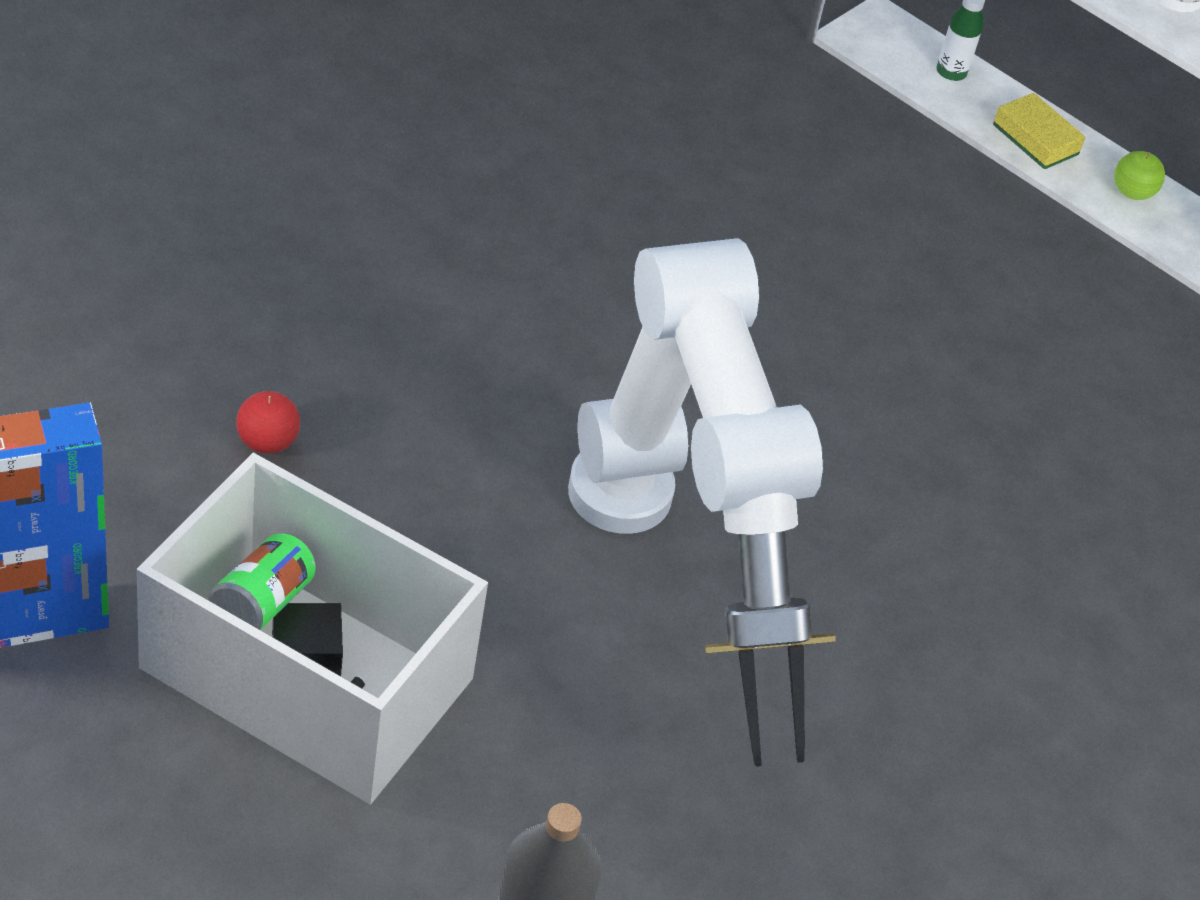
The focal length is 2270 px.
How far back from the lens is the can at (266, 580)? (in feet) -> Approximately 8 feet.
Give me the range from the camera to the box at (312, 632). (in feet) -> Approximately 8 feet.
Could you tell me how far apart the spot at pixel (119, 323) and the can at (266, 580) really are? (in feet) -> Approximately 2 feet.
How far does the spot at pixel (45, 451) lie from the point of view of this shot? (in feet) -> Approximately 7 feet.
